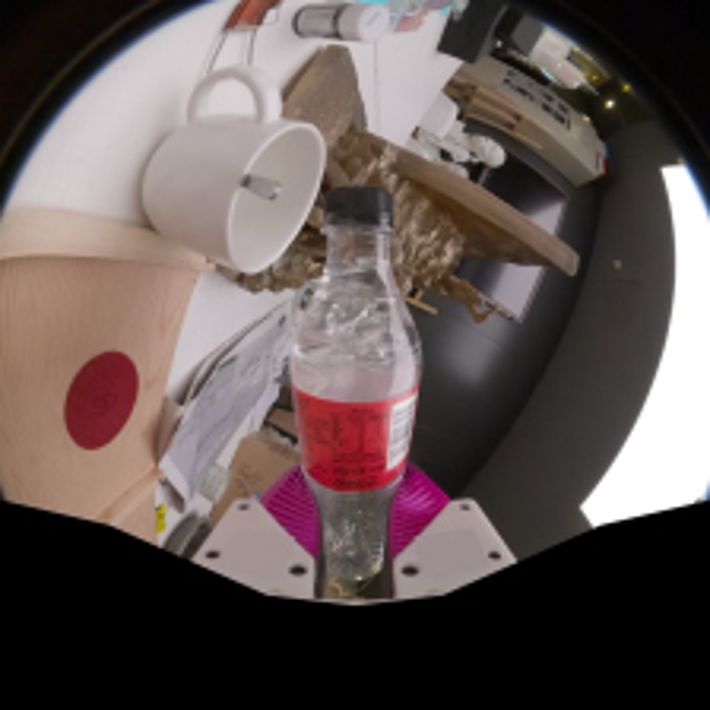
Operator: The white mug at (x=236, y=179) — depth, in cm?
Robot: Roughly 8.3 cm
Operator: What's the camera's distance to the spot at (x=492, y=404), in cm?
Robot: Roughly 239.2 cm
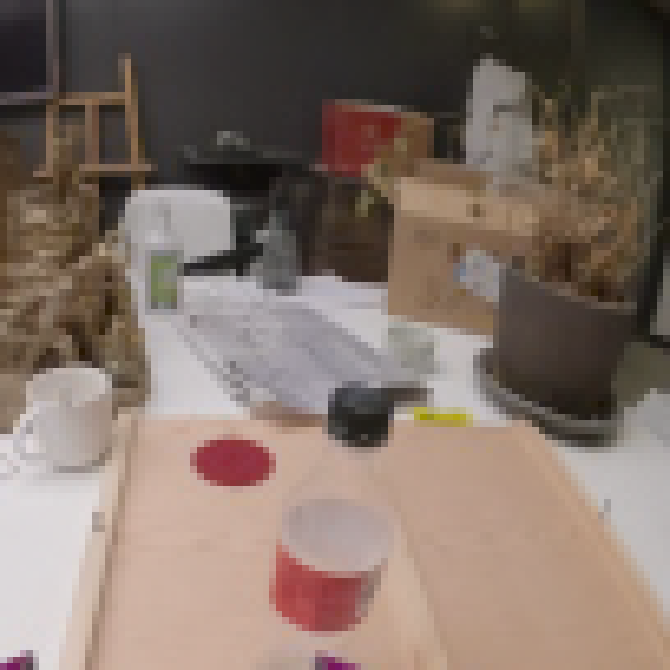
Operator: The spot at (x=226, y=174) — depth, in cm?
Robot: Roughly 253.2 cm
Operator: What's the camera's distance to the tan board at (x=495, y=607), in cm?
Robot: Roughly 46.1 cm
